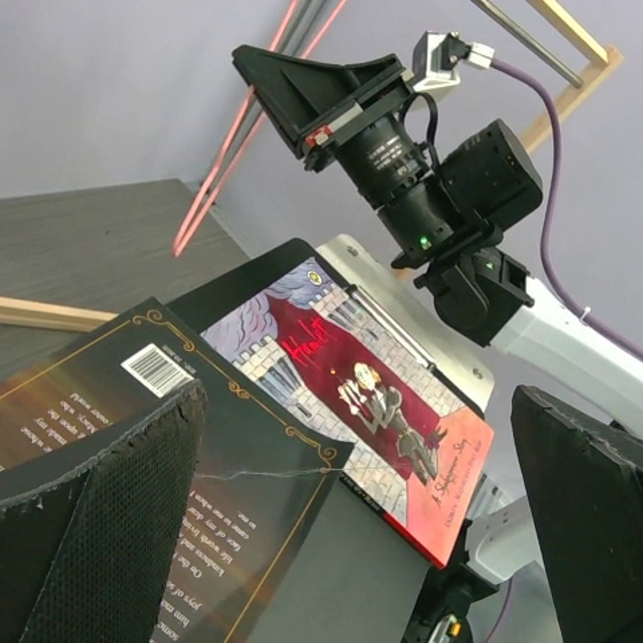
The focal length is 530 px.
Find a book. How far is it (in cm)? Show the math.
Location: (307, 340)
Edge pixels: (260, 291), (468, 502)
Apparent size = √((468 - 260)² + (502 - 291)²) = 296 px
True size ≈ 19.5 cm
Distance from the camera = focal length × true size / apparent size = 530 × 19.5 / 296 = 34.9 cm
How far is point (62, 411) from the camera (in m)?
0.222
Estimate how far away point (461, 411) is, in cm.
39.7
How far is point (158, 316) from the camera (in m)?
0.286
